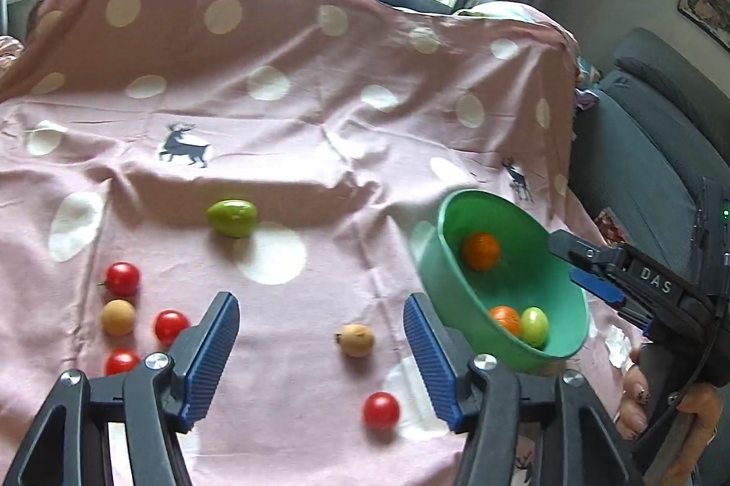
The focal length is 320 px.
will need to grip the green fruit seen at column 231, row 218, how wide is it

about 4.6 cm

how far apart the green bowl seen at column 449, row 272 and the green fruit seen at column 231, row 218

about 18.9 cm

